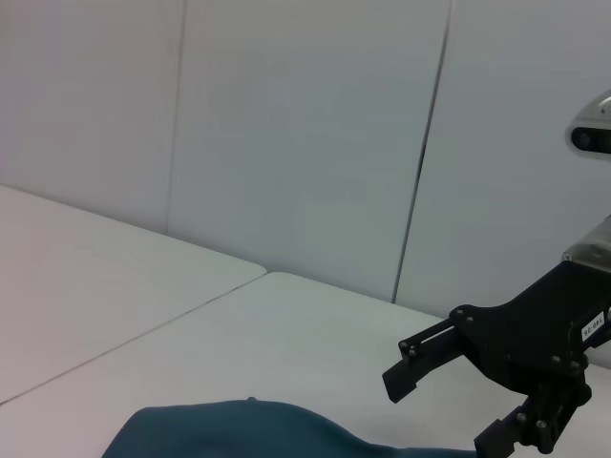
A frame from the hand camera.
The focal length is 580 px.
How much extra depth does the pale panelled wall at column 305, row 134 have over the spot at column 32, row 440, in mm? The distance from the camera to the pale panelled wall at column 305, row 134 exceeds that to the spot at column 32, row 440 by 421 mm.
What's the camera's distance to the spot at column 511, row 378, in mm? The camera sees the spot at column 511, row 378 at a depth of 343 mm.
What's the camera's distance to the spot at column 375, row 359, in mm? The camera sees the spot at column 375, row 359 at a depth of 625 mm.
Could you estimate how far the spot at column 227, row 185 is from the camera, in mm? The depth at the spot at column 227, row 185 is 889 mm.
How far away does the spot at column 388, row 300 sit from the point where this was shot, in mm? The distance from the camera to the spot at column 388, row 300 is 816 mm.
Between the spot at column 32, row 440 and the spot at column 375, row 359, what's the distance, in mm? distance from the spot at column 32, row 440 to the spot at column 375, row 359 is roughly 345 mm
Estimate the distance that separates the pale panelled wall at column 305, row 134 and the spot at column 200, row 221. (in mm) The pale panelled wall at column 305, row 134 and the spot at column 200, row 221 sit about 228 mm from each other.
